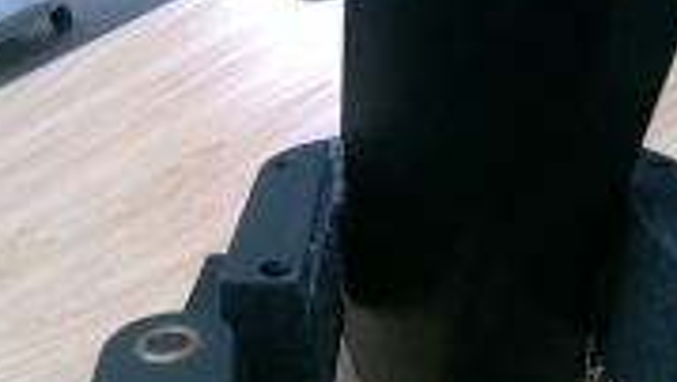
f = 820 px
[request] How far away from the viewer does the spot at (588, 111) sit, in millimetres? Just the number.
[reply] 77
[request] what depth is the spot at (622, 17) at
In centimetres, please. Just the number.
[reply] 7.4
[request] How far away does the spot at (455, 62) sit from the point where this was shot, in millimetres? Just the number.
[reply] 78
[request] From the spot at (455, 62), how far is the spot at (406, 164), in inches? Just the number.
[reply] 0.5
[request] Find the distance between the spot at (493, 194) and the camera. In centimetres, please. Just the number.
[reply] 8.0
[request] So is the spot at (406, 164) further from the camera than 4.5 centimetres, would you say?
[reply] yes
